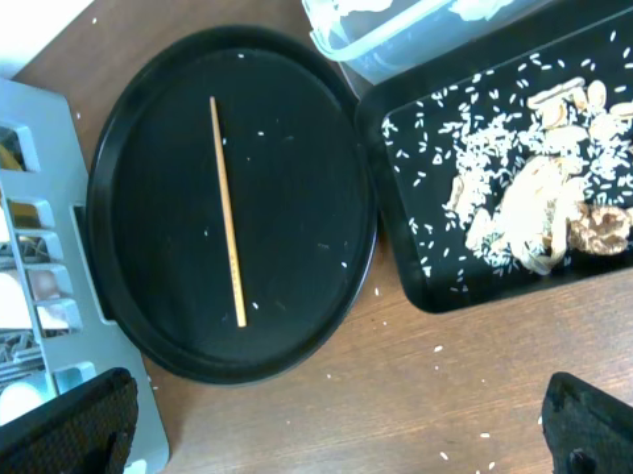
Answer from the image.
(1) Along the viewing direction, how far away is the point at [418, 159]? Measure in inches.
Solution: I'd estimate 14.3 in.
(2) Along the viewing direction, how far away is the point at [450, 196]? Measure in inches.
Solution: I'd estimate 13.7 in.
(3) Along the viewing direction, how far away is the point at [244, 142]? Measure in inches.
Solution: I'd estimate 17.4 in.
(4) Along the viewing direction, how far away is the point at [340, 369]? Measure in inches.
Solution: I'd estimate 15.5 in.
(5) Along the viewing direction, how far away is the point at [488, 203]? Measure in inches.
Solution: I'd estimate 13.2 in.
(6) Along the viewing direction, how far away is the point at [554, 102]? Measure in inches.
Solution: I'd estimate 12.4 in.
